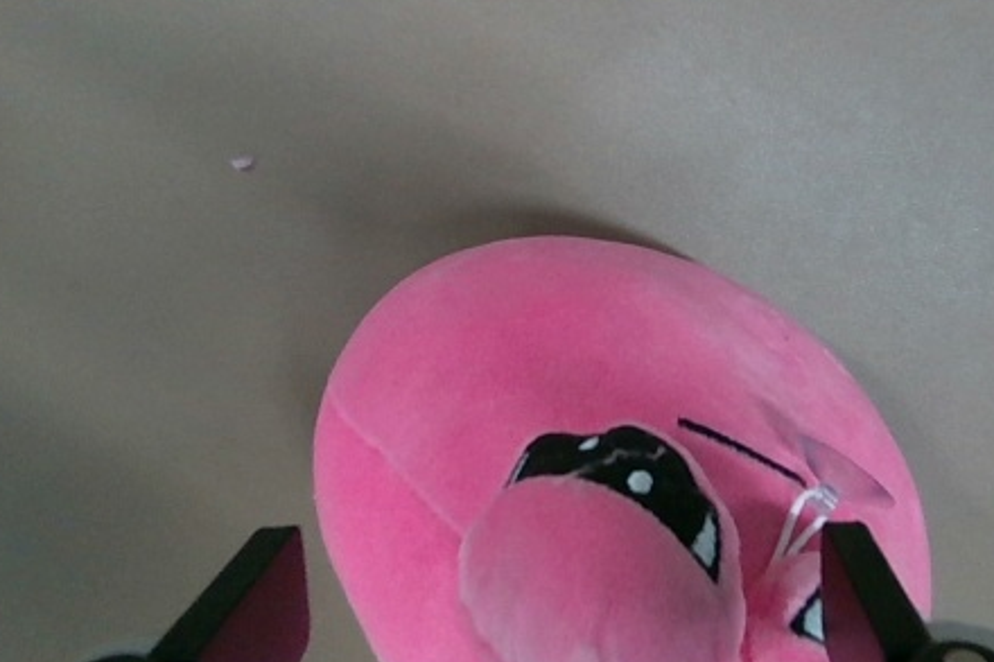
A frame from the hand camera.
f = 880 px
Along the hand's own axes, what displacement gets it to the toy @ (588, 455)?
Answer: Right by 0.005 metres, up by 0.020 metres, back by 0.007 metres
